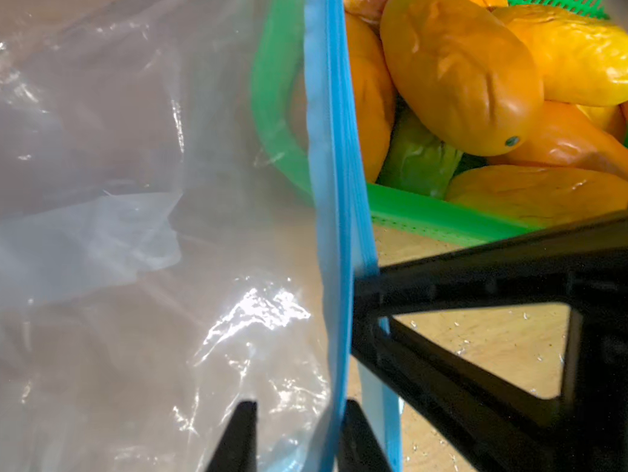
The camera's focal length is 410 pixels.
[request] To approach the mangoes seen at x=458, y=71 from its side facing away from the gripper, should you come in from the left or right, in the camera's view?
a) left b) right
[reply] b)
[request] To hold on to the mangoes seen at x=458, y=71 with a single half-width crop, which side should I cut away, left or right?
a) left b) right
[reply] a)
